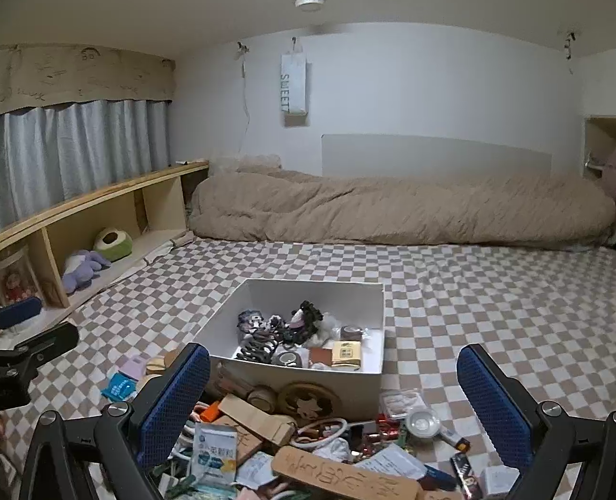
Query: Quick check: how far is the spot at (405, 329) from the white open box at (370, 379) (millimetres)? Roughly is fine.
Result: I'd say 284 mm.
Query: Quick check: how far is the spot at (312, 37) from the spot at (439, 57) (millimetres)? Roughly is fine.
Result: I'd say 600 mm.
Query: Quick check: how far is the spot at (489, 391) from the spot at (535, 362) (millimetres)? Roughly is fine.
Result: I'd say 550 mm.
